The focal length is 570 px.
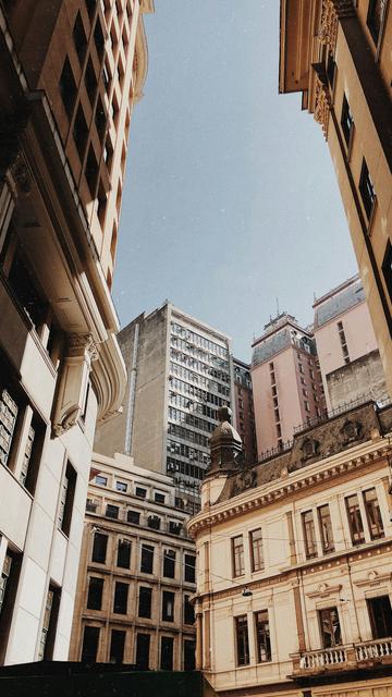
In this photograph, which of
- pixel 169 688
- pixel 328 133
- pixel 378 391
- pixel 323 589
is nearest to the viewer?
pixel 169 688

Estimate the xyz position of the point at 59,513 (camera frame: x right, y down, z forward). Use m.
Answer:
(-3.95, 4.77, 16.61)

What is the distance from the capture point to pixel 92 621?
48.9m

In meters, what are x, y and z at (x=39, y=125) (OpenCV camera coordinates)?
(-3.88, -5.52, 14.26)

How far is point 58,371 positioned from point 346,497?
1929 cm

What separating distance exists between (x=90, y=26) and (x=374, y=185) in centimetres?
1284

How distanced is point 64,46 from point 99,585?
4581cm

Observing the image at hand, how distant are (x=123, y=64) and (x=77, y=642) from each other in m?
42.8

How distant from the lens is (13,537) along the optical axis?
1313 cm

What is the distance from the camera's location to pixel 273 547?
32.5 meters

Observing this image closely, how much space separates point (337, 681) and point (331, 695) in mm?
692

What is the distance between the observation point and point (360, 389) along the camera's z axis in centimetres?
6047

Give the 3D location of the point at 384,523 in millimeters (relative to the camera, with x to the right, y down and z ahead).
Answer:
(9188, 8500, 27953)

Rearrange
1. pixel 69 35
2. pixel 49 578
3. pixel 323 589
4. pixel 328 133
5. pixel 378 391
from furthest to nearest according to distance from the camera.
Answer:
pixel 378 391, pixel 323 589, pixel 328 133, pixel 69 35, pixel 49 578

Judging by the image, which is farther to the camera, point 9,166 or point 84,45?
point 84,45

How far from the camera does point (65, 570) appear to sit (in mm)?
16500

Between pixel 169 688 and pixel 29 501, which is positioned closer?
pixel 169 688

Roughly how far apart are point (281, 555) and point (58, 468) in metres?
19.5

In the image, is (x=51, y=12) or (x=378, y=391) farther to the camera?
(x=378, y=391)

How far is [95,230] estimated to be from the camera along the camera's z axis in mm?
19969

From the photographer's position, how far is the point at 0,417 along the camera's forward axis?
1352cm

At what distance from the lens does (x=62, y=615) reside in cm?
1581

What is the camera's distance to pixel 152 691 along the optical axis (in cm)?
571
